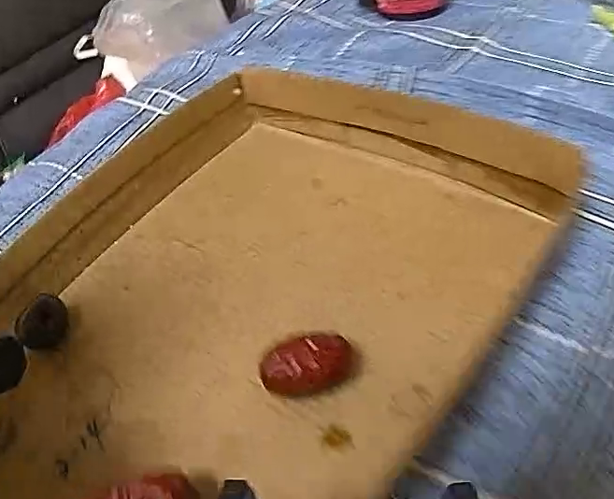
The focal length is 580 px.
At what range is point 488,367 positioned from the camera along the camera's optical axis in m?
0.20

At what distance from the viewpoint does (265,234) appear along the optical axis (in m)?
0.27

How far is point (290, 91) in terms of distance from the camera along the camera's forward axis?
1.006 feet

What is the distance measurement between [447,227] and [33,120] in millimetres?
976

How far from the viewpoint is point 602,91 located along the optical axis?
1.007 feet

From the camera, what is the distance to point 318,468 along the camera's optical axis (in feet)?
0.58

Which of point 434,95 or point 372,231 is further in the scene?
point 434,95

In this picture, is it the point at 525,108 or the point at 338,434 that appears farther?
the point at 525,108

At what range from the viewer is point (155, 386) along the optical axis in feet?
0.71

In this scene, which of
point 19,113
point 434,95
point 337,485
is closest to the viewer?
point 337,485

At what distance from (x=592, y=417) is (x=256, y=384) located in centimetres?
12.1

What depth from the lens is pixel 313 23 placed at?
0.43 metres

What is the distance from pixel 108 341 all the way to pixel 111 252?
0.203 ft

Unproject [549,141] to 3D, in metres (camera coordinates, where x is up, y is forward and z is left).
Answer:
(0.047, 0.217, -0.097)

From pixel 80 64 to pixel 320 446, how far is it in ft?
3.41

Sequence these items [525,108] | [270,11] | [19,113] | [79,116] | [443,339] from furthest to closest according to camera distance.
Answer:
1. [19,113]
2. [79,116]
3. [270,11]
4. [525,108]
5. [443,339]

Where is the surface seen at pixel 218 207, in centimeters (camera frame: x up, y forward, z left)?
(2.2, 28.9, 4.5)

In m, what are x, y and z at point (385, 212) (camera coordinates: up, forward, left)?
(0.017, 0.260, -0.035)

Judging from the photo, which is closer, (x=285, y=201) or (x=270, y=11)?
(x=285, y=201)

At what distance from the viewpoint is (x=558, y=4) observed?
1.333 ft

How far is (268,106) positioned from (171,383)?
6.90 inches

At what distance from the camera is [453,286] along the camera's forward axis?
8.73 inches

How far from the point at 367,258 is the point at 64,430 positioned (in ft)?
0.48
